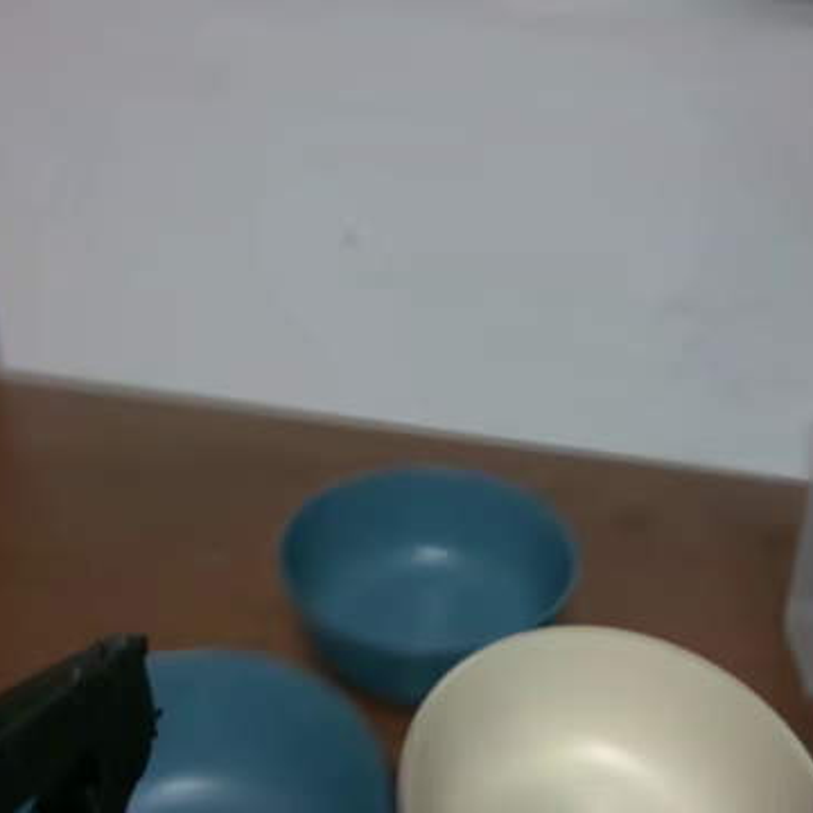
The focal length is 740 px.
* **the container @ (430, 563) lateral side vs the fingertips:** Left
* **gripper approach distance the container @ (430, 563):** 32.4 cm
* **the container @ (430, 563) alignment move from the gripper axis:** Left 3.9 cm / down 23.7 cm
